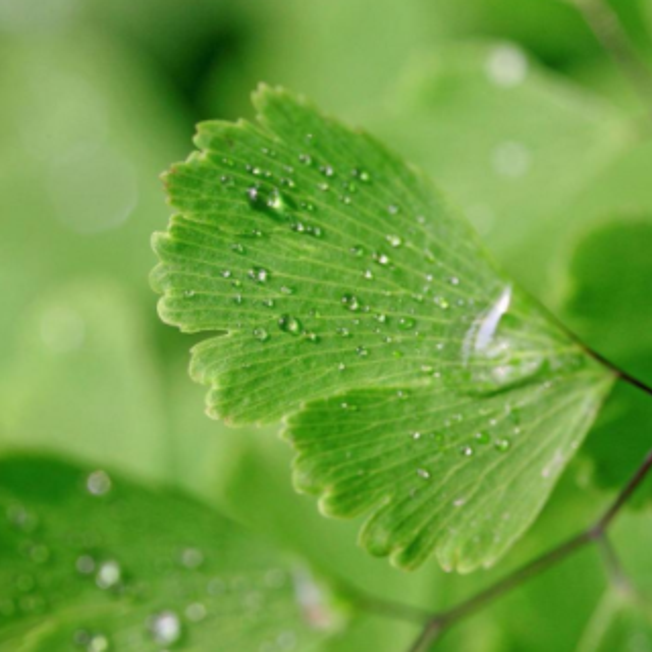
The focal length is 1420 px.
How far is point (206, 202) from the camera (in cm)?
5.0
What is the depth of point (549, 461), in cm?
5.3
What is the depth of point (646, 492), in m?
0.057
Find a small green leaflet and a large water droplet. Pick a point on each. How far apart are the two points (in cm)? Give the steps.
Small green leaflet: pixel (369, 337), depth ≈ 5.2 cm
Large water droplet: pixel (500, 349), depth ≈ 5.4 cm
Offset across the image ≈ 0.5 cm
Depth offset = 5.4 - 5.2 = 0.2 cm
Straight-line distance = √(offset across the image² + depth offset²) = √(0.5² + 0.2²) = 0.5 cm
